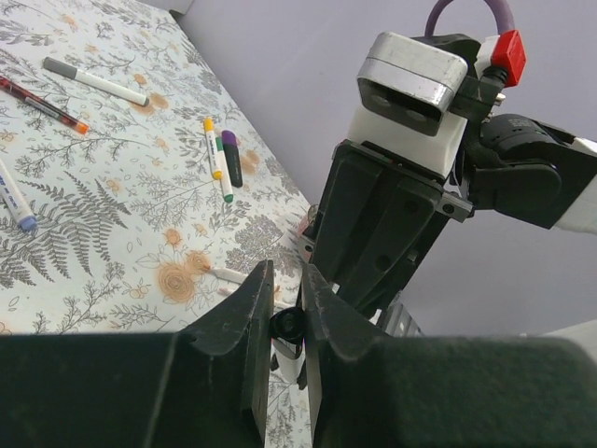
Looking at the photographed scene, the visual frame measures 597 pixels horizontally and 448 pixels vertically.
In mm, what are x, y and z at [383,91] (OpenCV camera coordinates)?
(39, -58, 155)

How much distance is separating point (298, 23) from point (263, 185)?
313mm

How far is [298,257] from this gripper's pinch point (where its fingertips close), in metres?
0.415

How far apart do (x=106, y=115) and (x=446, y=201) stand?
0.402 meters

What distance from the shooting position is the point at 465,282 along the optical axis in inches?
26.30

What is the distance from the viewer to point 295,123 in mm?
715

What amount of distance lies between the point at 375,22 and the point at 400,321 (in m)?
0.537

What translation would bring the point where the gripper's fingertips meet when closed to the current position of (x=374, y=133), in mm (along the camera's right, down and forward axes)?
(44, -65, 37)

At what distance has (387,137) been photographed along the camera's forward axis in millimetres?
183

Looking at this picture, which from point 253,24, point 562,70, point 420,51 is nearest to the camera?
point 420,51

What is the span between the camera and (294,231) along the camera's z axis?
0.596 metres

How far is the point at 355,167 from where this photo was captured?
0.184m

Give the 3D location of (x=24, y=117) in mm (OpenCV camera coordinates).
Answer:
(-255, -105, 346)

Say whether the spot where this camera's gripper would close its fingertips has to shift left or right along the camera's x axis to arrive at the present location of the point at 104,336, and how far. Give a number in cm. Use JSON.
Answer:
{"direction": "left", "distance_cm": 1.6}

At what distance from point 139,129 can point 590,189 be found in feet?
1.497

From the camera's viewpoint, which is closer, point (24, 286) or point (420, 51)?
point (420, 51)

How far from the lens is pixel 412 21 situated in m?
0.590

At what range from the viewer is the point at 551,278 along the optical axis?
1.990 ft

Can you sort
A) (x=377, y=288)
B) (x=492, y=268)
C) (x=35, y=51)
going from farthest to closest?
(x=492, y=268) > (x=35, y=51) > (x=377, y=288)

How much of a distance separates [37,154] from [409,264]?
0.340m

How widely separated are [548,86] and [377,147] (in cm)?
51.4

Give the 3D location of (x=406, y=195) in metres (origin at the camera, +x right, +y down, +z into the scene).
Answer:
(0.056, -0.015, 0.177)

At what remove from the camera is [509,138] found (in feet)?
0.801

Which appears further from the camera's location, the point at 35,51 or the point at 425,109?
the point at 35,51

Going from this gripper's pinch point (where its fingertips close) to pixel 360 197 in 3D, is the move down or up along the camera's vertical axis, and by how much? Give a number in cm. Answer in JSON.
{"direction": "up", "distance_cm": 3.3}

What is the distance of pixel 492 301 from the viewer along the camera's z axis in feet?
2.156

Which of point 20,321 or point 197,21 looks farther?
point 197,21
